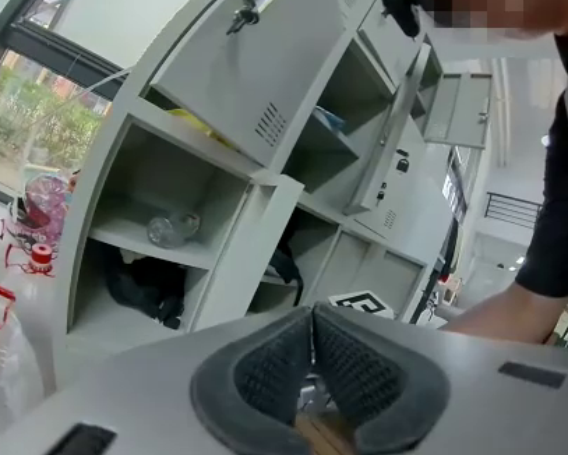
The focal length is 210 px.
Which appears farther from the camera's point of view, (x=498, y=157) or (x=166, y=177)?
(x=498, y=157)

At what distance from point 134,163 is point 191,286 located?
1.367 feet

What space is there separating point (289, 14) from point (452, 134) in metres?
0.77

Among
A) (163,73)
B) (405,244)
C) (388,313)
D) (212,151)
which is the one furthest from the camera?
(405,244)

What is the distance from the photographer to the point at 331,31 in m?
0.35

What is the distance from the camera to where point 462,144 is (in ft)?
1.96

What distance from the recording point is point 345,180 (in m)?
0.64

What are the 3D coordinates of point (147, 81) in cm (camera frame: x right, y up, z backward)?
(-21.8, 21.6, -25.7)

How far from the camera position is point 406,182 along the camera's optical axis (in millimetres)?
706

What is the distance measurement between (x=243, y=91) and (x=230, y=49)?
63mm

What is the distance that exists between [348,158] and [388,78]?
11.40 inches

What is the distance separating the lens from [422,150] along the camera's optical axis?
0.71 metres

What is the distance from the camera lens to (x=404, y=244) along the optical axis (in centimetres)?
81.0

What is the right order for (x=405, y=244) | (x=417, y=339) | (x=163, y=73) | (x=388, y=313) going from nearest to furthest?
(x=417, y=339) < (x=163, y=73) < (x=388, y=313) < (x=405, y=244)

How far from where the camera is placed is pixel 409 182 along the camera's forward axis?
0.72 meters

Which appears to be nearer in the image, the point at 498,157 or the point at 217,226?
the point at 217,226

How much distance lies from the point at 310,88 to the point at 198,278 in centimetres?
52.0

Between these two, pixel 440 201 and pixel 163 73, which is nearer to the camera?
pixel 163 73

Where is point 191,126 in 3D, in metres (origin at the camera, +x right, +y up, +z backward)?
(-0.155, 0.163, -0.315)

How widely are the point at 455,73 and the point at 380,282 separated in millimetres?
1039

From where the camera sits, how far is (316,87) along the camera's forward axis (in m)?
0.40

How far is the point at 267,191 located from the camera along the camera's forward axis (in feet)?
1.28

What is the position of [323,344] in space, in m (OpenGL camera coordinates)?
(0.018, -0.059, -0.098)
